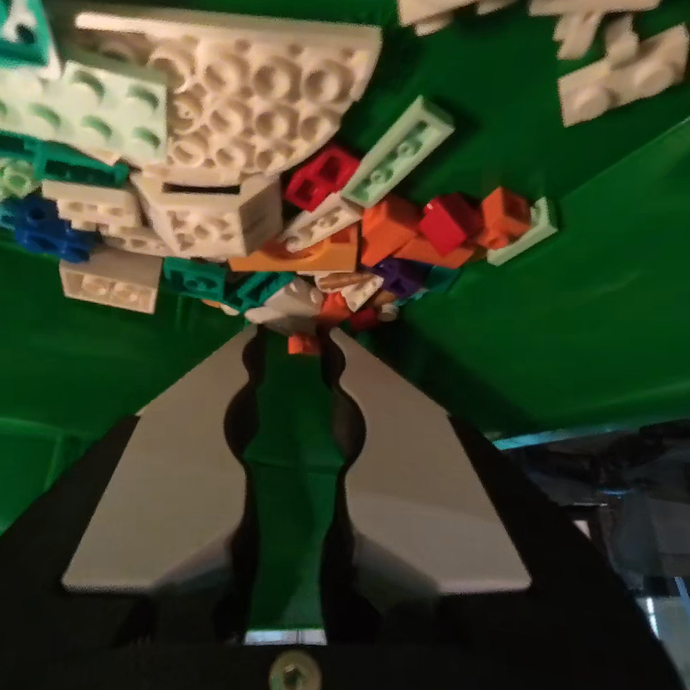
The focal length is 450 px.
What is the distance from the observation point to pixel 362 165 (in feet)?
0.301

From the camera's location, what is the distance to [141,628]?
0.056m

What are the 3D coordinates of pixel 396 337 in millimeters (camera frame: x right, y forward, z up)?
(15, 148, 1)

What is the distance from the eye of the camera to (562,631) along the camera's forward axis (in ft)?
0.195

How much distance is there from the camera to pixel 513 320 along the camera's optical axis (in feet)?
0.373

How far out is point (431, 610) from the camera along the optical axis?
0.062 metres

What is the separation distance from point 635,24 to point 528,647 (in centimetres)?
8.9

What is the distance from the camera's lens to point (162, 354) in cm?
15.0

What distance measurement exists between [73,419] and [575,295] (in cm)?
13.9

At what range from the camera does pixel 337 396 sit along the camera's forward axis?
108 mm

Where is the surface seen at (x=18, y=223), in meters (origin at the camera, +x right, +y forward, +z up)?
(-0.079, 0.102, 0.029)

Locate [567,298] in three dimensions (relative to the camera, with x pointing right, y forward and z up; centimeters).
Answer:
(4.7, 10.3, 0.9)

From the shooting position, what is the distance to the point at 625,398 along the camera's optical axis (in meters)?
0.090

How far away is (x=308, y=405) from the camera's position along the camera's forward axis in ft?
0.530
